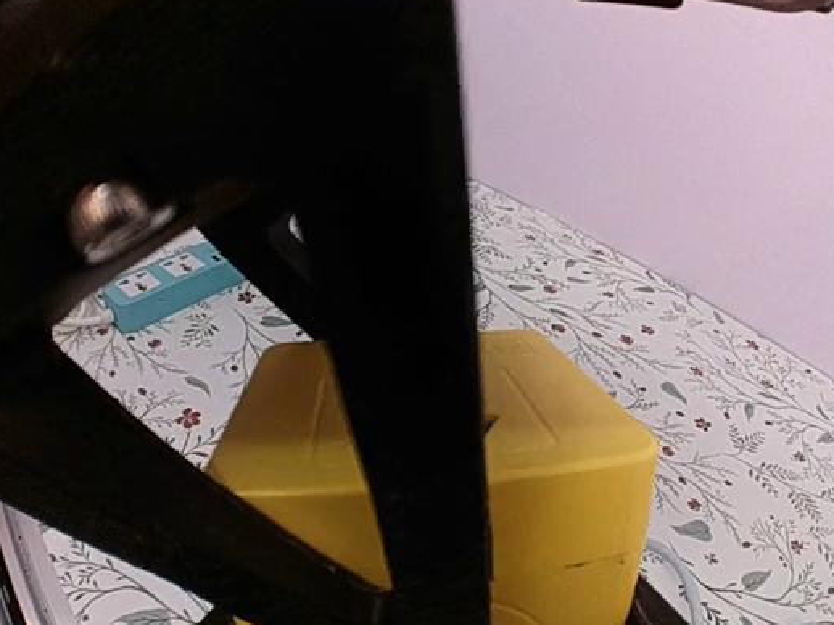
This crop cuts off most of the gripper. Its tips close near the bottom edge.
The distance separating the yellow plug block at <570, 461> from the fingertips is 0.049 metres.
